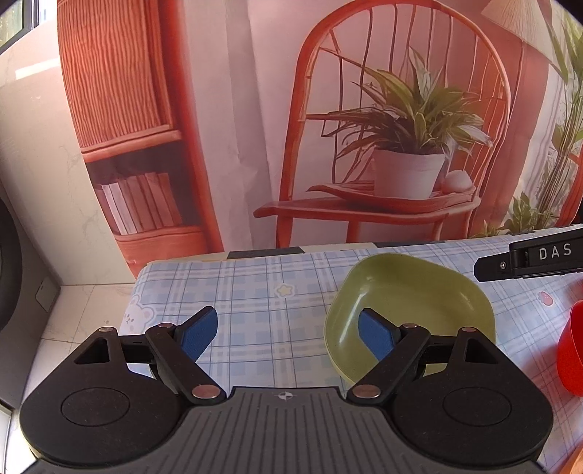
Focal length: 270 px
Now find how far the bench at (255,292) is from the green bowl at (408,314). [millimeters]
I get 137 millimetres.

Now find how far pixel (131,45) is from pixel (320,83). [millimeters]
I get 237 millimetres.

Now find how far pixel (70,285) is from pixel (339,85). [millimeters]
I get 1181 millimetres.

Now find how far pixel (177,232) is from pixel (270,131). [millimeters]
I get 205 millimetres.

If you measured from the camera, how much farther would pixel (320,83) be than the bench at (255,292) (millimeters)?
It's 43 millimetres deeper.

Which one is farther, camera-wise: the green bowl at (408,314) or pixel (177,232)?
My answer is pixel (177,232).

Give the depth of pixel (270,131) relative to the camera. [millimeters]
Close to 320 millimetres.

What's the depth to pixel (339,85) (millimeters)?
That's 287 millimetres.

